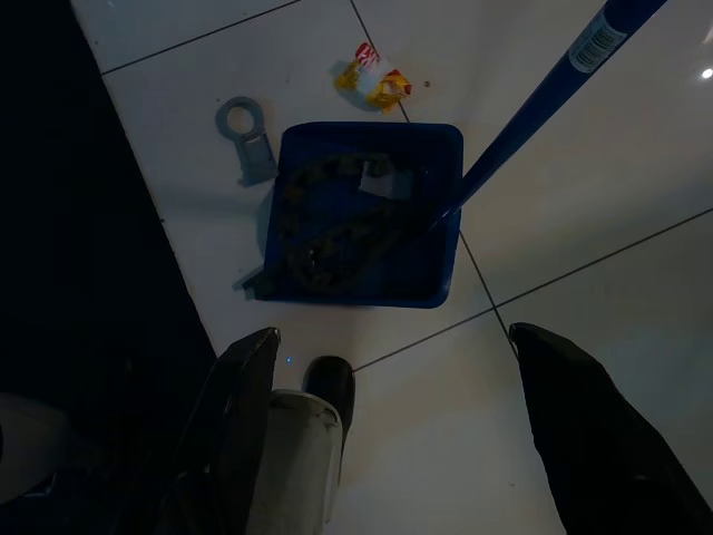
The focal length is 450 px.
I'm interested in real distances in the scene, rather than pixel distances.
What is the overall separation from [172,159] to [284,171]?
179 mm

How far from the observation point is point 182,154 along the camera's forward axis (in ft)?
2.296

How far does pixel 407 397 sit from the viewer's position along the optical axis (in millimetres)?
664

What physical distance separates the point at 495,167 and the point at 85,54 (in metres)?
0.692

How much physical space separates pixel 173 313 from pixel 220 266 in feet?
0.321

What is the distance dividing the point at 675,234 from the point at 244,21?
777 millimetres

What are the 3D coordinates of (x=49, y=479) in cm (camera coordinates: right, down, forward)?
(-32.9, 23.3, 48.4)

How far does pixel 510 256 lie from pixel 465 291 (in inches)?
3.59

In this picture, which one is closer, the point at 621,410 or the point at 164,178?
the point at 621,410

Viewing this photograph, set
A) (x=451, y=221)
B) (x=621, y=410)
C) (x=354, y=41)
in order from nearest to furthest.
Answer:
1. (x=621, y=410)
2. (x=451, y=221)
3. (x=354, y=41)

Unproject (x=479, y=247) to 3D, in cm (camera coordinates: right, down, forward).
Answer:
(19.4, -2.4, 69.7)

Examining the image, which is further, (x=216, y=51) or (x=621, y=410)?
(x=216, y=51)

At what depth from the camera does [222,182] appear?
0.695m

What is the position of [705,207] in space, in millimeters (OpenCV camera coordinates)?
(570, -91, 723)

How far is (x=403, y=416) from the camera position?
660 mm

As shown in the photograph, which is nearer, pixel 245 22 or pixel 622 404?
pixel 622 404

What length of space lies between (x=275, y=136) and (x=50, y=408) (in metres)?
0.465

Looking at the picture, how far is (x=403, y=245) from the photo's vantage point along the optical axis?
68.1 centimetres

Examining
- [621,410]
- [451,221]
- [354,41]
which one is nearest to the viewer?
[621,410]

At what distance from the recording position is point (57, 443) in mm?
465

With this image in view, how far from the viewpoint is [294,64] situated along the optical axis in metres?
0.720

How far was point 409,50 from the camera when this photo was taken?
728 millimetres

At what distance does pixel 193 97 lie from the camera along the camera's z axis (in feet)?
2.332
